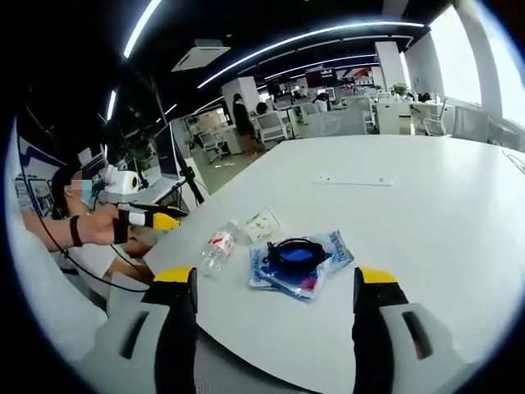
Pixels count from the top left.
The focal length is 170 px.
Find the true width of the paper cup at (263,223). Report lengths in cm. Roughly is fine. 6cm.
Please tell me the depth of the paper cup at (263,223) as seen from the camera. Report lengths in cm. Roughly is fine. 43cm.
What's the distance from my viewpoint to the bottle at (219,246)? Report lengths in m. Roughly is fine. 0.40m.
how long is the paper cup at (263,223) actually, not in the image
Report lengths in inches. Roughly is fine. 3in.
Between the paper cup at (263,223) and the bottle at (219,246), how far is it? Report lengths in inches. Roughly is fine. 5in.
